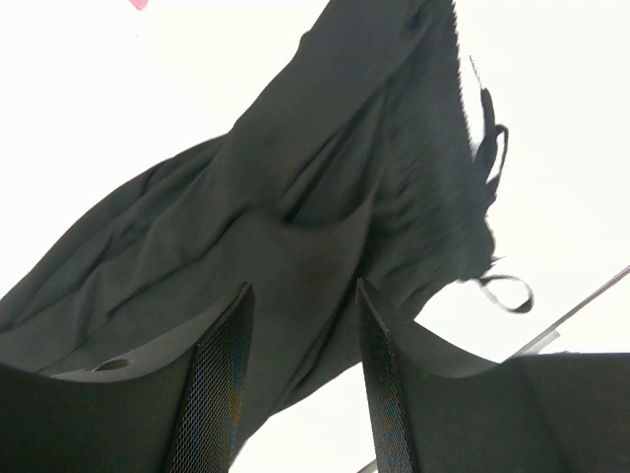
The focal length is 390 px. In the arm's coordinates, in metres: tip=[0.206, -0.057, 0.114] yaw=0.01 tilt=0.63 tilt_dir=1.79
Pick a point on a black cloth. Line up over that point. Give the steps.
Black cloth: pixel (346, 176)
Going straight down, the gripper lands at: (330, 235)
Offset right in the picture ≈ 0.009 m
Offset up in the picture ≈ 0.034 m
Picture right, in the arm's axes = (cos(yaw), sin(yaw)) = (cos(0.01), sin(0.01)) = (1.000, 0.010)
Picture up, in the arm's axes = (-sin(yaw), cos(yaw)) = (-0.010, 1.000)
Move = offset right × picture right + offset up × picture up = 0.009 × (1.000, 0.010) + 0.034 × (-0.010, 1.000) = (0.009, 0.034) m
New position = tip + move = (0.206, -0.057) + (0.009, 0.034) = (0.215, -0.023) m
Distance to move = √(0.009² + 0.034²) = 0.035 m
Lined up before the move (within 0.02 m)? 0.035 ≥ 0.02, so no
